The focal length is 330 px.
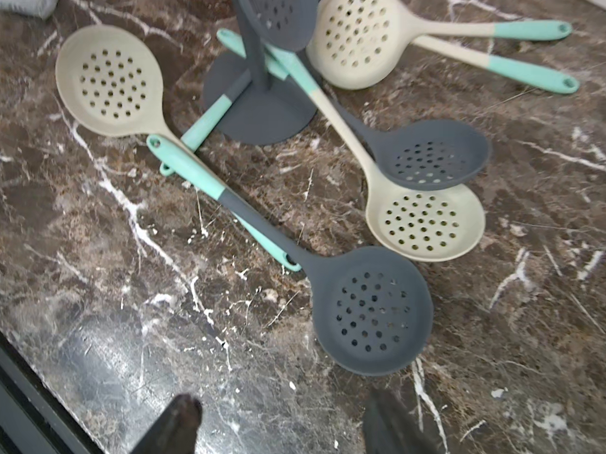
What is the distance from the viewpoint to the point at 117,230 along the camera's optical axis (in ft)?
1.077

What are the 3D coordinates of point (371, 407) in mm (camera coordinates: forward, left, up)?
(93, -19, -47)

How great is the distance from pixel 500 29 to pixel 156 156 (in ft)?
1.381

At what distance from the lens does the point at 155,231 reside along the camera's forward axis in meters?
0.329

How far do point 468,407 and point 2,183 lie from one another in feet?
1.699

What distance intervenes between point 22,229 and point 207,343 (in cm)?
23.1

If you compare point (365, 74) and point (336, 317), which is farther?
point (365, 74)

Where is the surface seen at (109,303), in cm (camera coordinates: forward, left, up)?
(30.7, 19.1, -7.0)

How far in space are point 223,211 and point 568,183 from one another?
0.363 metres

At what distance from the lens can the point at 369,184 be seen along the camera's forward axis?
1.104ft

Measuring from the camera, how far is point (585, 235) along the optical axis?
344mm

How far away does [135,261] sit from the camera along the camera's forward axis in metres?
0.320

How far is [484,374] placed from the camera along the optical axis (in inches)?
11.93

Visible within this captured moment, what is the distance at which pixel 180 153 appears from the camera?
32.2 centimetres

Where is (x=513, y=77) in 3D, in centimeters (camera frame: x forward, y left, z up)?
(38.1, -23.5, 15.8)

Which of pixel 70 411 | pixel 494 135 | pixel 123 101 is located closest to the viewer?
pixel 70 411

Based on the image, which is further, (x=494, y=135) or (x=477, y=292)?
(x=494, y=135)

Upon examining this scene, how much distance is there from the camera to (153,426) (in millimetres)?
75

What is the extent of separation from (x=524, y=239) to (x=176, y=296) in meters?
0.350

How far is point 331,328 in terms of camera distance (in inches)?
11.70

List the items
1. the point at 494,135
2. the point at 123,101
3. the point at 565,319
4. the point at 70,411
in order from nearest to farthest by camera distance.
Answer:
the point at 70,411, the point at 565,319, the point at 123,101, the point at 494,135

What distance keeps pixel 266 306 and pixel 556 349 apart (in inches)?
10.52
